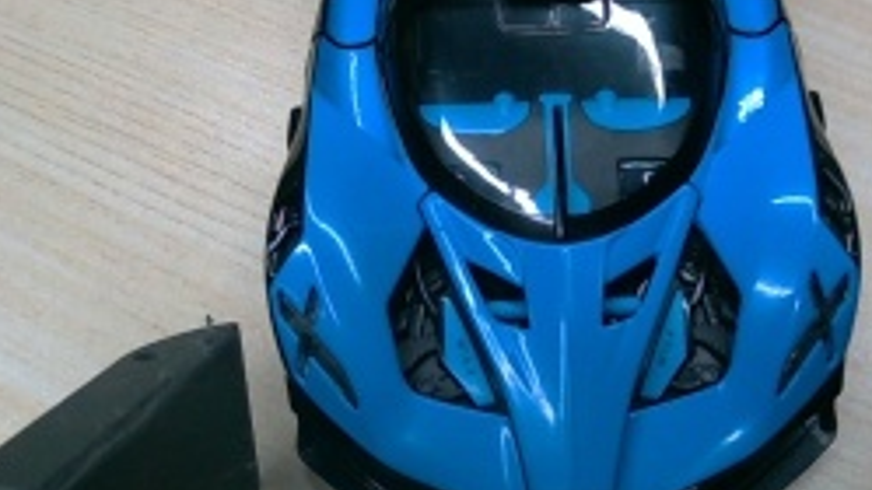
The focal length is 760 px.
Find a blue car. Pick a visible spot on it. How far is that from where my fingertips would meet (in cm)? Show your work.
Where the fingertips would meet: pixel (608, 345), depth ≈ 11.2 cm
Blue car: pixel (562, 232), depth ≈ 8.7 cm
Ahead = object depth - fingertip depth = 8.7 - 11.2 = -2.5 cm
Right of the fingertips ≈ -0.7 cm
Down from the fingertips ≈ -1.4 cm
Total distance = √(ahead² + right² + down²) = √((-2.5)² + (-0.7)² + (-1.4)²) = 2.9 cm
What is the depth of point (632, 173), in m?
0.091
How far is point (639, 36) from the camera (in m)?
0.088
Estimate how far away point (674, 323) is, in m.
0.085
